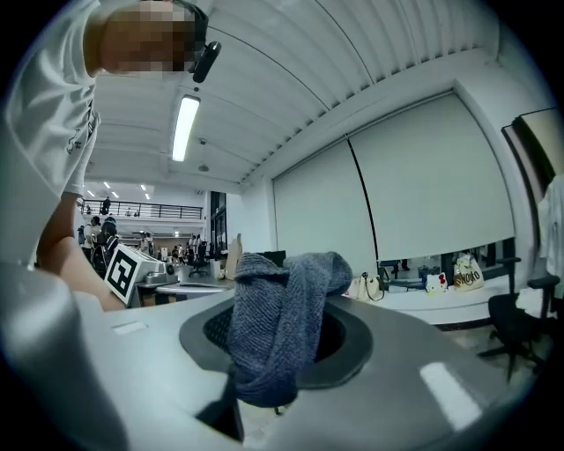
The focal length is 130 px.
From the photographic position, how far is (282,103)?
4.744 ft

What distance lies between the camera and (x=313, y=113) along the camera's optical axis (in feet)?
5.348

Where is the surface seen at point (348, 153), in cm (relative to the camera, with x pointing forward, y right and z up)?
(172.1, 101.5, 103.0)

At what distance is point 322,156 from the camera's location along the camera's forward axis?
2.048 m

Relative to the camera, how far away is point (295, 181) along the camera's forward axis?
2492mm

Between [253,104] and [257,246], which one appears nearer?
[253,104]

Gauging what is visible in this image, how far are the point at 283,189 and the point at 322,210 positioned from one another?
41.09 inches

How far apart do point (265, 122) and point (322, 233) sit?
6.436 ft

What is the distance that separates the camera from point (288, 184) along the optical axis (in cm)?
263.1

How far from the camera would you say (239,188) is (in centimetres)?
366.7

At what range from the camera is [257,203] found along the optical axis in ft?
10.027

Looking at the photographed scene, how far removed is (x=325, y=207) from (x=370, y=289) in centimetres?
130.7

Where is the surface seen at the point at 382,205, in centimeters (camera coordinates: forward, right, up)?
(139.0, 125.9, 21.3)

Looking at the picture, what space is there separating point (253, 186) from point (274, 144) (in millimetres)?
1216

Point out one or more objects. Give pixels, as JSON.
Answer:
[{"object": "cloth", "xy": [283, 327]}]

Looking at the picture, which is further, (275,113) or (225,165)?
(225,165)

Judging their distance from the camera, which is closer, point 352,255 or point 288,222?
point 352,255

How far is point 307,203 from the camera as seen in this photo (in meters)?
2.275
